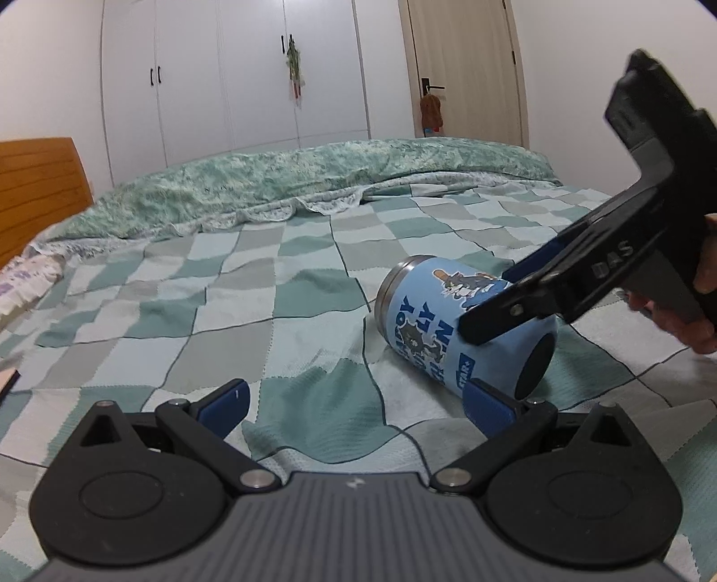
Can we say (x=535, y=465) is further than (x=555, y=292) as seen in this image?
No

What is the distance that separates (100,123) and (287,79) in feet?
4.25

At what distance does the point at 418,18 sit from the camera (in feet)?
5.34

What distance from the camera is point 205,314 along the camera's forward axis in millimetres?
376

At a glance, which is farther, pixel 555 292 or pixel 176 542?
pixel 555 292

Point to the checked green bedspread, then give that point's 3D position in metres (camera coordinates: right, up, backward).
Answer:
(251, 286), at (-0.144, 0.018, -0.436)

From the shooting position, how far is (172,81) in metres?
1.53

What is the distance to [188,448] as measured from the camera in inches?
2.81

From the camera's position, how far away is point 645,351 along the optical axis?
215 mm

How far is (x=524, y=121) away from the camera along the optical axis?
80.73 inches

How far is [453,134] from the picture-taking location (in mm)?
2023

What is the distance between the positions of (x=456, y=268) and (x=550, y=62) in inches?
98.18

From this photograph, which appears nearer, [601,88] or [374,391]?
[374,391]

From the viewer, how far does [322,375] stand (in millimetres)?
244

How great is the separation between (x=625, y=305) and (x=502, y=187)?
68.9 cm

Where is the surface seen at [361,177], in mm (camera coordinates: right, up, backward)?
(7, 335, -879)

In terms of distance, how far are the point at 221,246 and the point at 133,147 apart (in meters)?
1.80

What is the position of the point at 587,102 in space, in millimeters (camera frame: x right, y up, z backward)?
(1441, 1250, -1473)
